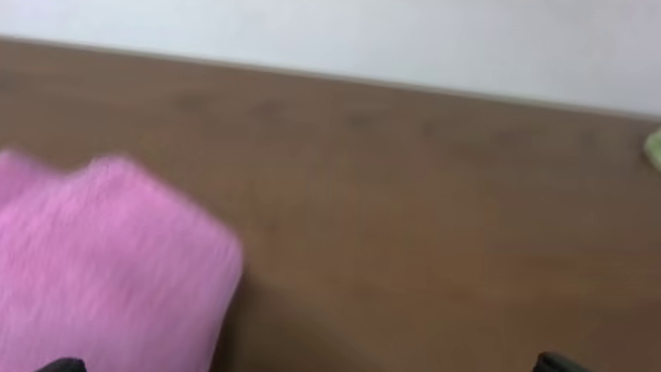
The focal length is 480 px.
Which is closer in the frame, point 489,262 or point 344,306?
point 344,306

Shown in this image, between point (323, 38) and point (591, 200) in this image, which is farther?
point (323, 38)

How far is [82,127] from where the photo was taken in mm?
450

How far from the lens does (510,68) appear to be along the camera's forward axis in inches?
27.72

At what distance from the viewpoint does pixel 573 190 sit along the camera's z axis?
1.824 ft

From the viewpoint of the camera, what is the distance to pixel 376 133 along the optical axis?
0.555 m

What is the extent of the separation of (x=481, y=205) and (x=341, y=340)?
0.231 metres

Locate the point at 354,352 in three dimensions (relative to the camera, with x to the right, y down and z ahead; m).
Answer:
(0.017, 0.120, 0.339)

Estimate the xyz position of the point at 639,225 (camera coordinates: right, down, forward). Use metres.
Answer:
(0.333, 0.044, 0.533)

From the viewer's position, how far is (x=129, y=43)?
59.1 cm

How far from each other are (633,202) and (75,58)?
661 millimetres

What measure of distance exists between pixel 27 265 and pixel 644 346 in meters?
0.461

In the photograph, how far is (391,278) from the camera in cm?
39.8

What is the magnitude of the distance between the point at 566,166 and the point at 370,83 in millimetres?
260

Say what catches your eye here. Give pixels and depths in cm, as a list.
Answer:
- pink cloth (128, 312): 23.0 cm

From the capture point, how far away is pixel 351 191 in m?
0.468

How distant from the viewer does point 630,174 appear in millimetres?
611

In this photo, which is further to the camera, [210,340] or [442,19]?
[442,19]
